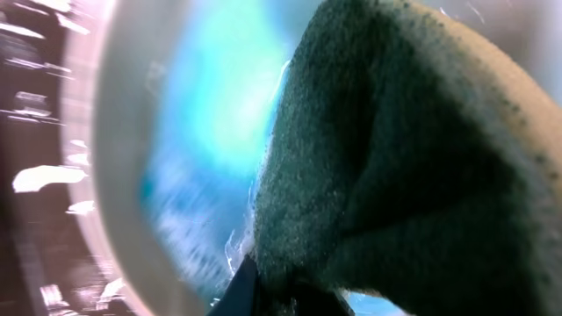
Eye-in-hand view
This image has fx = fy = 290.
Prompt: Report the depth value at the surface at <294, 282>.
Response: 7.1cm

Prompt: please estimate depth for the surface at <239, 292>
Response: 6.3cm

Prompt: Give me the depth of the surface at <241, 290>.
Response: 6.4cm

Prompt: From the surface at <294, 282>, how far is the surface at <241, 290>?
Response: 1.4cm

